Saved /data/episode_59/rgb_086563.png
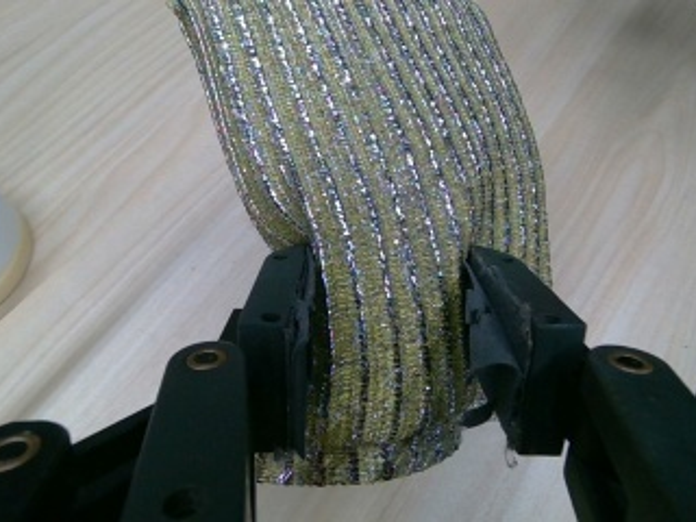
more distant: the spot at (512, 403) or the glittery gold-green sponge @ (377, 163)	the glittery gold-green sponge @ (377, 163)
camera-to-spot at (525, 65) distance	27.0 cm
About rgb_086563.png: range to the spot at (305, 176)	9.6 cm
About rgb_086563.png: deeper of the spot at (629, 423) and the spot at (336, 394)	the spot at (336, 394)
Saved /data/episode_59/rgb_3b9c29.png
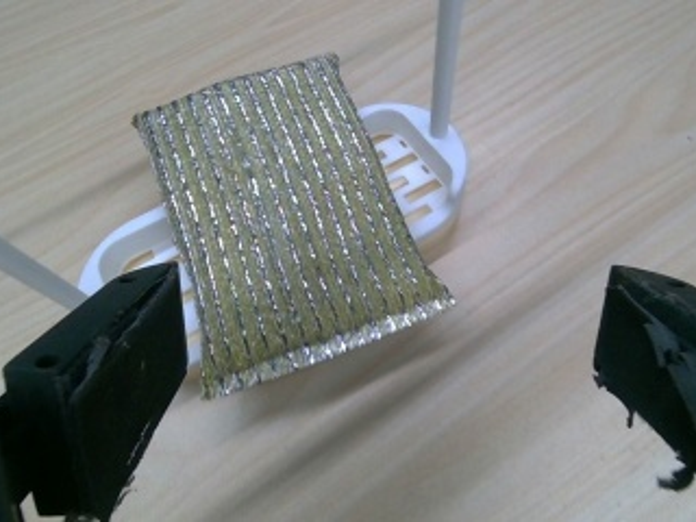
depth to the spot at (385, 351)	18.8 cm
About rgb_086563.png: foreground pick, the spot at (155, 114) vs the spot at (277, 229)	the spot at (277, 229)
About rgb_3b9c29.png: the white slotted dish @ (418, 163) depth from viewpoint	21.2 cm
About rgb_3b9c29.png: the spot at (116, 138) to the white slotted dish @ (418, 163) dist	16.2 cm
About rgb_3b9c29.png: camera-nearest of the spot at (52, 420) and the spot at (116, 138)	the spot at (52, 420)
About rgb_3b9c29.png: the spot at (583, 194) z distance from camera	21.2 cm
